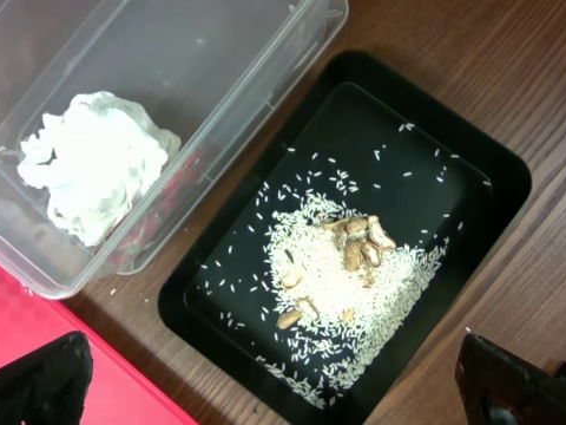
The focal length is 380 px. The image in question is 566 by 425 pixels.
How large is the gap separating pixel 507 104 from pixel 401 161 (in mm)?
106

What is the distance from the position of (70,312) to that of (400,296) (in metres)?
0.286

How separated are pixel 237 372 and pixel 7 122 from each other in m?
0.305

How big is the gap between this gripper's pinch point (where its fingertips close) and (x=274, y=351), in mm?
250

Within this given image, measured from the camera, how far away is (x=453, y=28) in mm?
342

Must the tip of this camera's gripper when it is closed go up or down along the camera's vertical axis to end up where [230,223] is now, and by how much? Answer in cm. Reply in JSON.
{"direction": "up", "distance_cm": 2.5}

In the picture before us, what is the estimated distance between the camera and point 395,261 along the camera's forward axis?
32.8 cm

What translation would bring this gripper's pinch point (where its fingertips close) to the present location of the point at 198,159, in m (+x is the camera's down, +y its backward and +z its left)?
(-0.073, -0.183, 0.059)

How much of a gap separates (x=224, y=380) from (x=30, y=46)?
33.3 centimetres

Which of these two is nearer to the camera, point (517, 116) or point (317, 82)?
point (317, 82)

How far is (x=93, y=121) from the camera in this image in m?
0.303

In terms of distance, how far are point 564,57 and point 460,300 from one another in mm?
232

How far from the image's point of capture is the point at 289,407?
0.314 m

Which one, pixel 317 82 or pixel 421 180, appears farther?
pixel 421 180

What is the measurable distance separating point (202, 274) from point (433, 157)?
22.6 centimetres

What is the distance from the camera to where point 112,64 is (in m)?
0.348

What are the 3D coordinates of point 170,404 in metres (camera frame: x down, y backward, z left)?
(0.161, -0.319, 0.095)

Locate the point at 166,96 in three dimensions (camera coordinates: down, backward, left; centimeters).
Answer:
(-10.6, -34.5, 10.6)

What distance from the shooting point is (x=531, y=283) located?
32.9 centimetres

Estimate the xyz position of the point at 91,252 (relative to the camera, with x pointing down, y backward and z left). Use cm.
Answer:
(3.4, -32.7, 16.7)

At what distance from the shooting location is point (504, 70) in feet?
1.113

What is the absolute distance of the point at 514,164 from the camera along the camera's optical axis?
29.7 cm

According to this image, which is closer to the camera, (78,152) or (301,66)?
(78,152)

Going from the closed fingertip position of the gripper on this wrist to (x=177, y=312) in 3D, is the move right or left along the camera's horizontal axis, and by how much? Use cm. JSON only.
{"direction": "left", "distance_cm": 8.7}

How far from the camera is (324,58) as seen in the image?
0.342 meters
